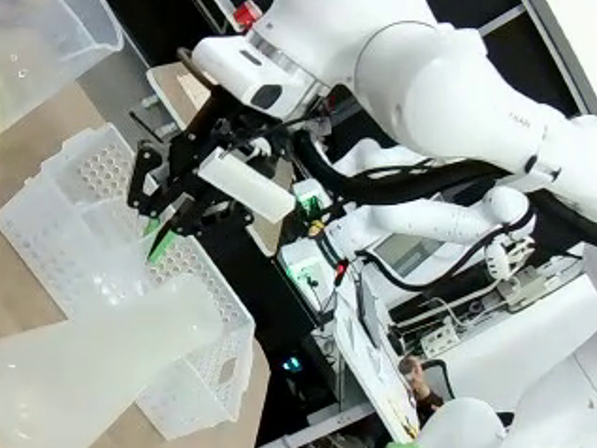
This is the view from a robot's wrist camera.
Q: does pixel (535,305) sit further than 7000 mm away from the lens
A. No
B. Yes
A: A
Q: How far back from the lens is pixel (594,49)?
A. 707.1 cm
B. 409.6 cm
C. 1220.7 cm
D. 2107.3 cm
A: B
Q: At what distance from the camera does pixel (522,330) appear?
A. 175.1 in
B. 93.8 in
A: A
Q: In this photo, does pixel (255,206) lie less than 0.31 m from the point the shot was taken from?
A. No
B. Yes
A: A
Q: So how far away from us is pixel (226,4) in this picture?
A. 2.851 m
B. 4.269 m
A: B
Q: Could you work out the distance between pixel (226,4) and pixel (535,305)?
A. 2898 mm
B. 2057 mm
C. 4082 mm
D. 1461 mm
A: A
